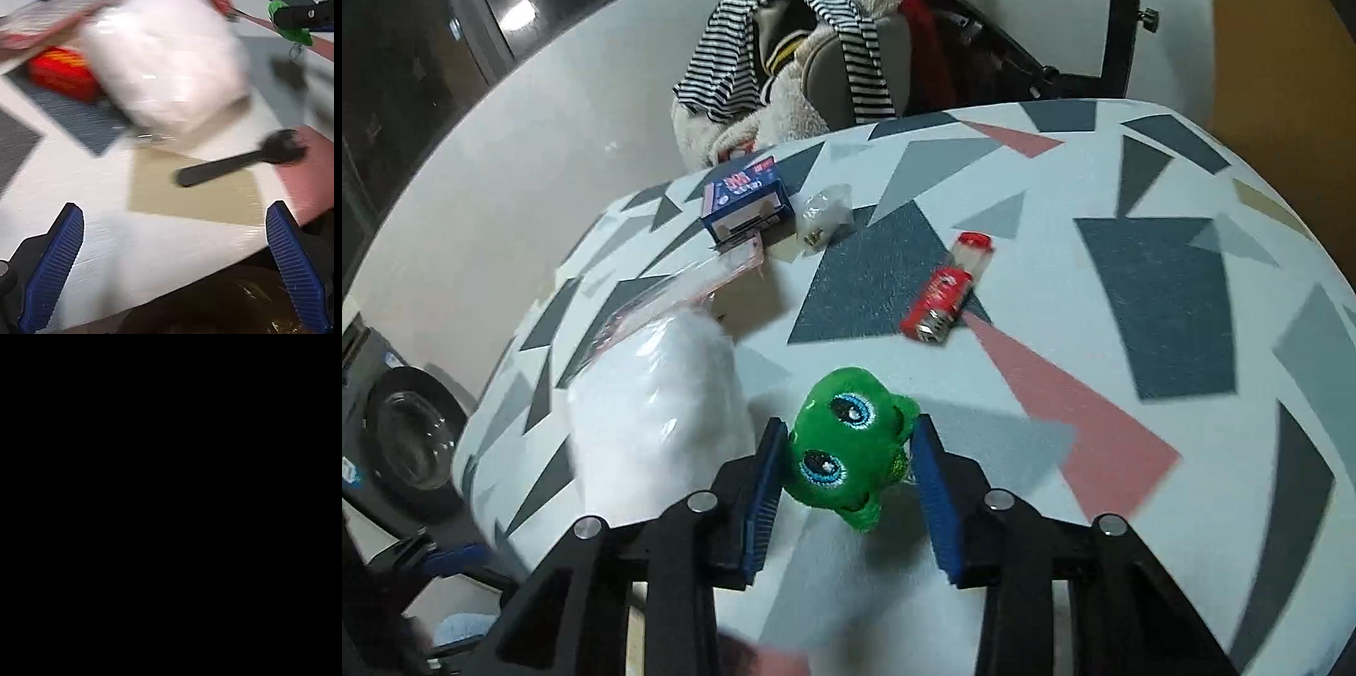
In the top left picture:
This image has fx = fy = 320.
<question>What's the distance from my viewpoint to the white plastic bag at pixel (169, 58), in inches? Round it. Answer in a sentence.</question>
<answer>The white plastic bag at pixel (169, 58) sits 8 inches from the camera.</answer>
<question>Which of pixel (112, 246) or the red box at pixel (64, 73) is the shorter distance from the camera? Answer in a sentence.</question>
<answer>Between pixel (112, 246) and the red box at pixel (64, 73), the one closer to the camera is pixel (112, 246).</answer>
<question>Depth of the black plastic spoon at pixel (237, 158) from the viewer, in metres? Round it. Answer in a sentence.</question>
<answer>Along the camera's viewing axis, the black plastic spoon at pixel (237, 158) is 0.22 metres out.</answer>
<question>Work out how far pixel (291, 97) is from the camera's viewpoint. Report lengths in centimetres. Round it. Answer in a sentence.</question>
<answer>Pixel (291, 97) lies at roughly 26 centimetres from the camera.</answer>
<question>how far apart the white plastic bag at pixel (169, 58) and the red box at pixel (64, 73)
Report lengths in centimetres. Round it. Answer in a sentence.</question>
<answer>The white plastic bag at pixel (169, 58) and the red box at pixel (64, 73) sit about 8 centimetres from each other.</answer>
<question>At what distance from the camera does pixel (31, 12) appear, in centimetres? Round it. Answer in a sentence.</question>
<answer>From the lens, pixel (31, 12) is about 28 centimetres away.</answer>
